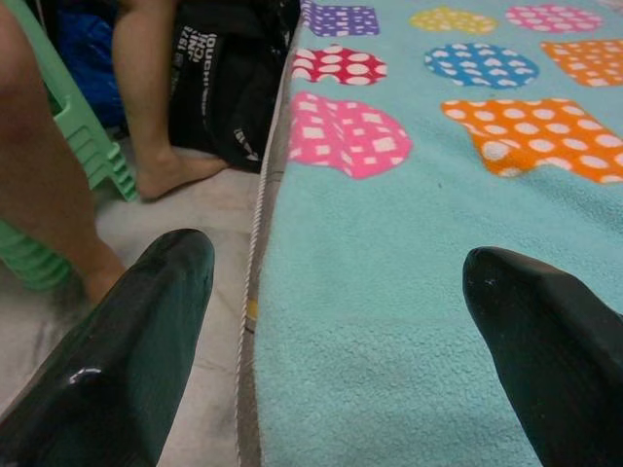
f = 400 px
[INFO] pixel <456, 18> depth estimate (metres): 0.61
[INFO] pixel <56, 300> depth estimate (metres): 0.78
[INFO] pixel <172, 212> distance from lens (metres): 0.92
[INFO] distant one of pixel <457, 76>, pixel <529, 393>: pixel <457, 76>
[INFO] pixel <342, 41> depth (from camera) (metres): 0.54
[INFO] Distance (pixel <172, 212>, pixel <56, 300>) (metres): 0.29
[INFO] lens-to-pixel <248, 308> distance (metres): 0.22
